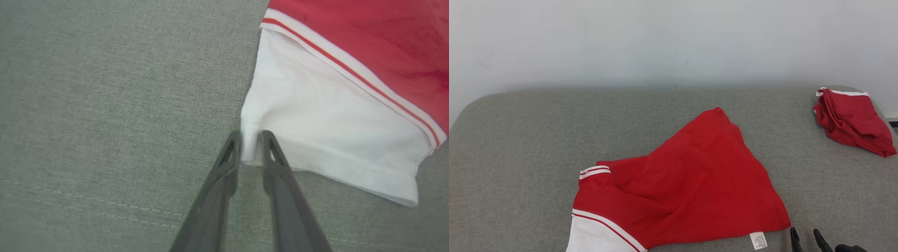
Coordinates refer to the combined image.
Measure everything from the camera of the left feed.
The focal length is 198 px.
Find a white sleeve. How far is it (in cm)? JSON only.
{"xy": [334, 114], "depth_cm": 14.2}
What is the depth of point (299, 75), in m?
0.150
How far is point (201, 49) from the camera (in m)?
0.157
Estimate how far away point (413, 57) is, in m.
0.166
